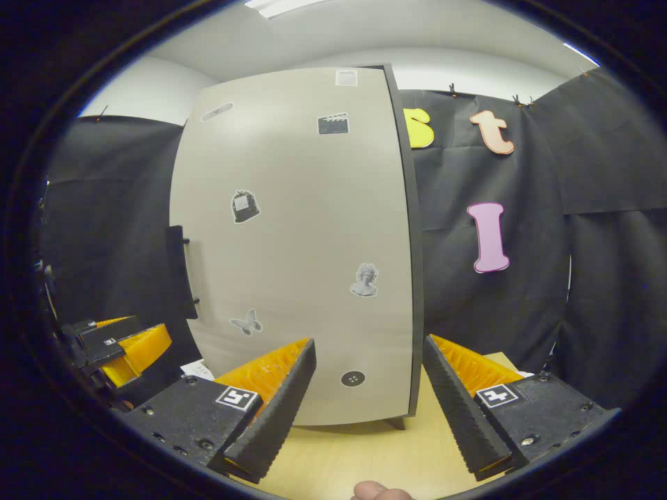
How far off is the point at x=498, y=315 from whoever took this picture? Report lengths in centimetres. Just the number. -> 74.9
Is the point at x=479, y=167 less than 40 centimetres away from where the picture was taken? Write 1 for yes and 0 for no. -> 0
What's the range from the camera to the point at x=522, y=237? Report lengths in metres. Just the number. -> 0.718
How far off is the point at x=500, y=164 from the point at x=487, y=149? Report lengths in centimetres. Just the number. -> 10.4
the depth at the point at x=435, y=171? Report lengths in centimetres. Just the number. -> 88.3
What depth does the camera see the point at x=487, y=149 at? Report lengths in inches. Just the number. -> 30.8
